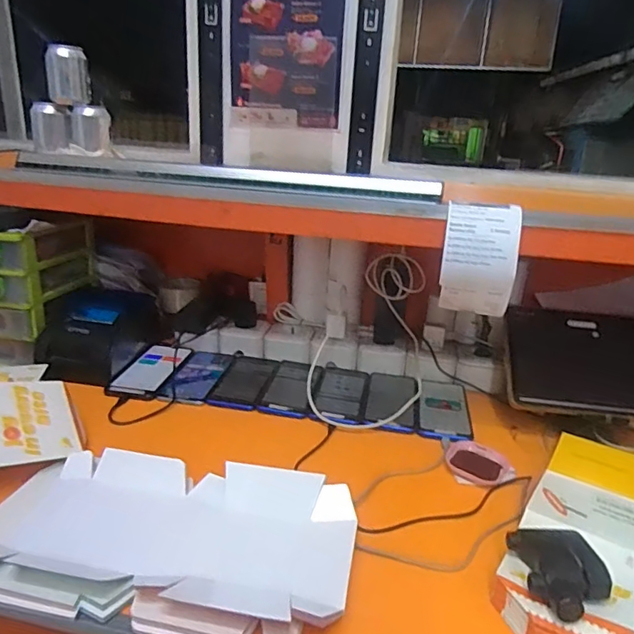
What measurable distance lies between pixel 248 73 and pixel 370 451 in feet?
2.32

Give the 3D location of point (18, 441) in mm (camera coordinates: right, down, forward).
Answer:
(-331, 138, 573)

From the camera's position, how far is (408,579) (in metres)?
0.47

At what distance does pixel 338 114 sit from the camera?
93.1 cm

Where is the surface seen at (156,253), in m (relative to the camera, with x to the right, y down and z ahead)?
(-0.335, -0.132, 1.083)

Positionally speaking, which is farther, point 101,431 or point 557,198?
point 557,198

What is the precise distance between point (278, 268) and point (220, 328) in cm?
15.5

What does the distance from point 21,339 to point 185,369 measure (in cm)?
26.3

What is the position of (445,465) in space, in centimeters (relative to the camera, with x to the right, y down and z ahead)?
(16.0, 18.6, 64.5)

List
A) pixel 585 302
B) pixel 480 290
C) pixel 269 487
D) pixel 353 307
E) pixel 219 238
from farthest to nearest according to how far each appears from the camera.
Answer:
1. pixel 219 238
2. pixel 353 307
3. pixel 585 302
4. pixel 480 290
5. pixel 269 487

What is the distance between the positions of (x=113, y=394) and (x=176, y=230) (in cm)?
42.1

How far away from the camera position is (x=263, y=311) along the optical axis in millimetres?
998

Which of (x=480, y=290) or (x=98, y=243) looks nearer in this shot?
(x=480, y=290)

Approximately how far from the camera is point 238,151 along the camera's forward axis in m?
1.00

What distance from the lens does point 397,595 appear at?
1.513ft

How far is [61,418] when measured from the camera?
2.048ft

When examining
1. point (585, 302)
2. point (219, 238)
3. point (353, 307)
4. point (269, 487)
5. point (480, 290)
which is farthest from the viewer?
point (219, 238)

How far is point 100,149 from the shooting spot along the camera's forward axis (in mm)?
950

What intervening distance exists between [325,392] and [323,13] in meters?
0.64

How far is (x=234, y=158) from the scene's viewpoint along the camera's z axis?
1.00m

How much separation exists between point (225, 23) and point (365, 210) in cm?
52.7

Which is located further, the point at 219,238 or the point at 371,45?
the point at 219,238

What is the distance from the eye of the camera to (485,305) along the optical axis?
2.078ft
